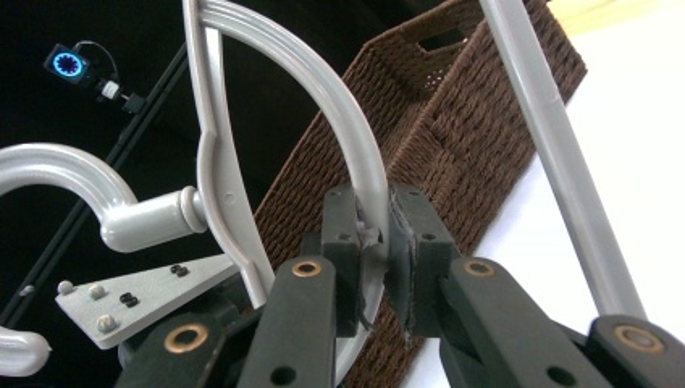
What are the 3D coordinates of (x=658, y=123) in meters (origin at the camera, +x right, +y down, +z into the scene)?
(0.219, -0.048, 0.242)

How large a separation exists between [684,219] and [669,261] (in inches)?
1.08

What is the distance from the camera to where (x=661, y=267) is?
200 millimetres

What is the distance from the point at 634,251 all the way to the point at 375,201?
0.212m

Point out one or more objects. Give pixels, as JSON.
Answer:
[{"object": "hook", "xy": [49, 165]}]

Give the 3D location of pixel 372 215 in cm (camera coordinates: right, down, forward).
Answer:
(0.8, 0.6, 9.3)

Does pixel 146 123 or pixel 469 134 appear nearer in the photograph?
pixel 469 134

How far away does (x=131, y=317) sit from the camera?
134 mm

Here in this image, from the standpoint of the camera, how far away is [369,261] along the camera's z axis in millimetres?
92

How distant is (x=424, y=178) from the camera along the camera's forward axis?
0.263 meters

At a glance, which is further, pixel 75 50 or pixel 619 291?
pixel 75 50

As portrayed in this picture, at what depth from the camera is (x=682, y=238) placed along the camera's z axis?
0.200 m

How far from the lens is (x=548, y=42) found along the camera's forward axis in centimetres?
28.9

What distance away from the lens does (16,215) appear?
30.07 inches

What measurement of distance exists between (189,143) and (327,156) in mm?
659

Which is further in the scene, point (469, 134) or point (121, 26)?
point (121, 26)

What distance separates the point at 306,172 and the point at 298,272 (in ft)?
1.412

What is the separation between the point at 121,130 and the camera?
3.017 feet
